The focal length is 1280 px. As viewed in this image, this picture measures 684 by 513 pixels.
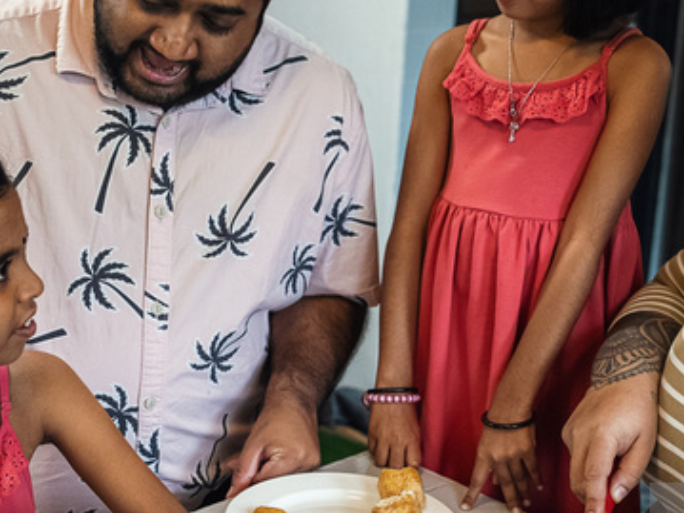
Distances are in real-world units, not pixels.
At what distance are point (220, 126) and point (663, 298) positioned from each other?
66cm

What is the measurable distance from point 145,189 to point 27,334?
0.39m

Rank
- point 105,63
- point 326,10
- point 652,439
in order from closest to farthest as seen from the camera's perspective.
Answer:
point 652,439
point 105,63
point 326,10

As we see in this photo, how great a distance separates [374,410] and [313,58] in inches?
21.1

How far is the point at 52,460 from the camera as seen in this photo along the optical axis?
1.73 m

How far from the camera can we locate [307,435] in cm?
170

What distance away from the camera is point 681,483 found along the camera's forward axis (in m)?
1.44

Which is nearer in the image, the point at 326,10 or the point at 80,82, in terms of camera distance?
the point at 80,82

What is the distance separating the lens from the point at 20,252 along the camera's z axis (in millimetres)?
1432

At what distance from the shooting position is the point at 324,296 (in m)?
1.97

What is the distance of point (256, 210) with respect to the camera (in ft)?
5.98

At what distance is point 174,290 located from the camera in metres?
1.77

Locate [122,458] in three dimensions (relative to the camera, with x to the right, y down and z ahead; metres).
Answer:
(-0.26, 0.24, 1.52)

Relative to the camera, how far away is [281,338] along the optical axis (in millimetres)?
1923

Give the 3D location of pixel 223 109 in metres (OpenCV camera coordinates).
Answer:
(-0.17, -0.21, 1.83)

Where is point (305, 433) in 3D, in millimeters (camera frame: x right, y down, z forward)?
(-48, 236, 1701)

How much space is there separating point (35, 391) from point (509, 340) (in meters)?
0.73

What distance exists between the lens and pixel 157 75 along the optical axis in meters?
1.69

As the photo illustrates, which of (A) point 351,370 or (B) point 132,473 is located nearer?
(B) point 132,473

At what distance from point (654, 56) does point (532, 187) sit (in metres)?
0.26

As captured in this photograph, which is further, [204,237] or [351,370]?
[351,370]

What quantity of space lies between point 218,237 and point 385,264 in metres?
0.30

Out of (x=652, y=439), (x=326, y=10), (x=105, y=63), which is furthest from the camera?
(x=326, y=10)
